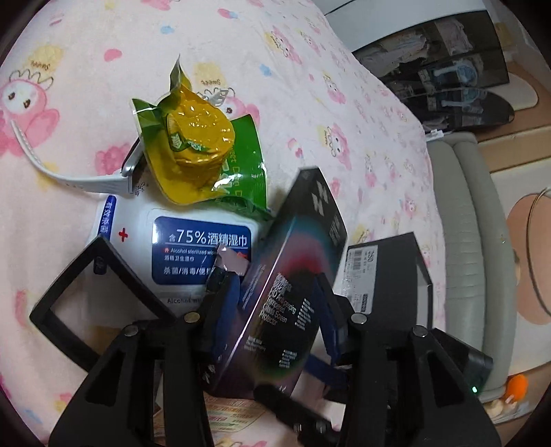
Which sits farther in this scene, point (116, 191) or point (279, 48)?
point (279, 48)

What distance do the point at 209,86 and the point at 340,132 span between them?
0.245m

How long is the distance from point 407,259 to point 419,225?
18.75 inches

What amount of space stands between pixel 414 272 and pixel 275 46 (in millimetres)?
372

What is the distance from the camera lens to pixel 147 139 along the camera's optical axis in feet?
0.250

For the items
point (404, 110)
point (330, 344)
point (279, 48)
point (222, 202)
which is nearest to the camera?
point (330, 344)

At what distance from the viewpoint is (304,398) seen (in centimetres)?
17.9

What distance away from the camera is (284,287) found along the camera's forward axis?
13.7cm

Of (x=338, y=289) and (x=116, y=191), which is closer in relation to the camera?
(x=116, y=191)

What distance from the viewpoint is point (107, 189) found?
88 mm

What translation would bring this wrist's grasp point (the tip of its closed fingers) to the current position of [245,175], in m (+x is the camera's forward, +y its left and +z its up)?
(0.012, 0.020, 0.069)

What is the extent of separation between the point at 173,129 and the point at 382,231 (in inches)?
16.94

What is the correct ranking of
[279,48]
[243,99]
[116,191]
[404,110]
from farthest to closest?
[404,110] > [279,48] > [243,99] > [116,191]

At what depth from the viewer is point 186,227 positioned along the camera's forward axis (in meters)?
0.128

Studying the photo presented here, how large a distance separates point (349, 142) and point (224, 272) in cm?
33.2

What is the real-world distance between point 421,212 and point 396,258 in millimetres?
526

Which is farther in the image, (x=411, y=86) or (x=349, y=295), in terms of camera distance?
(x=411, y=86)

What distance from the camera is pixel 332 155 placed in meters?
0.288

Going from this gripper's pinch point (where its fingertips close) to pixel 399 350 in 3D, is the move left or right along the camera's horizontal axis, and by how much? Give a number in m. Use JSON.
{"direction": "right", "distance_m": 0.048}

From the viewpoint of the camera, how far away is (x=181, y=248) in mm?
123

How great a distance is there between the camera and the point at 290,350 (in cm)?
14.0

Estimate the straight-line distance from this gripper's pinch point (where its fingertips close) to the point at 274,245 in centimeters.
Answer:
2.2

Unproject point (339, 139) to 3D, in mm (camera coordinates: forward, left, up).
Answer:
(318, -107, 141)

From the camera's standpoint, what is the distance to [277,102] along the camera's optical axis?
222 millimetres

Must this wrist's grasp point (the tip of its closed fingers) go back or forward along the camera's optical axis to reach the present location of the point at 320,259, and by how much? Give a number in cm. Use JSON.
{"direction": "forward", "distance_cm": 4.1}

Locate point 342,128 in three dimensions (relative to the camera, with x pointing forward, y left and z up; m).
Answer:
(0.340, -0.122, 0.173)

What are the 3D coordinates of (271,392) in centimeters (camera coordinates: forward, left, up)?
(9.5, 0.2, -9.8)
